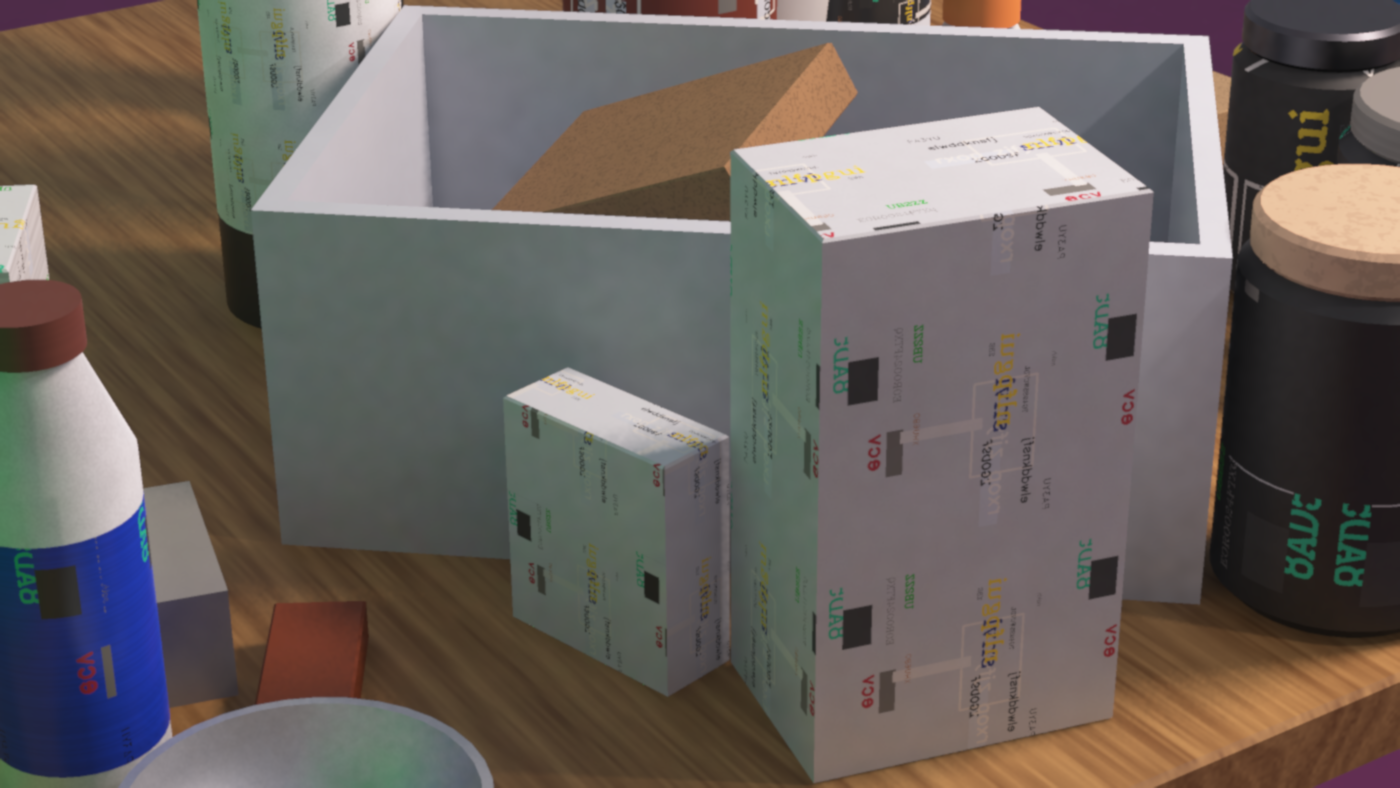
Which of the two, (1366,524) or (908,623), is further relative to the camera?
(1366,524)

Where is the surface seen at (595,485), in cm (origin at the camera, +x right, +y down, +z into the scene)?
(-3.1, 2.7, 76.6)

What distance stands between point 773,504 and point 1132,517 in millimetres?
141

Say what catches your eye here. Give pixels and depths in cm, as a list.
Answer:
- box (683, 140): 86.7 cm

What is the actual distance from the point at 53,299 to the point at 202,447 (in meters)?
0.245

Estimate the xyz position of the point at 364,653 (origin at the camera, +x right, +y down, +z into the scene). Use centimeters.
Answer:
(-10.2, 7.9, 79.2)

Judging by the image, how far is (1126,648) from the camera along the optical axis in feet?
2.627

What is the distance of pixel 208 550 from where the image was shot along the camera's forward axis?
0.785m

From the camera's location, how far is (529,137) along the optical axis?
99.1cm

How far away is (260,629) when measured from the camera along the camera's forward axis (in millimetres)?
814

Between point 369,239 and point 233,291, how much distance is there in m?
0.223

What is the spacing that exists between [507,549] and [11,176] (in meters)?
0.414

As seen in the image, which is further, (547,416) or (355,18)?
(355,18)

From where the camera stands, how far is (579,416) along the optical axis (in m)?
0.770

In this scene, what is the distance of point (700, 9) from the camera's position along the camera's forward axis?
1023 mm

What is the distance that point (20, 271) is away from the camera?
0.813 m

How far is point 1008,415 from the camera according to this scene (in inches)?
27.76

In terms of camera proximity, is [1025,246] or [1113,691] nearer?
[1025,246]
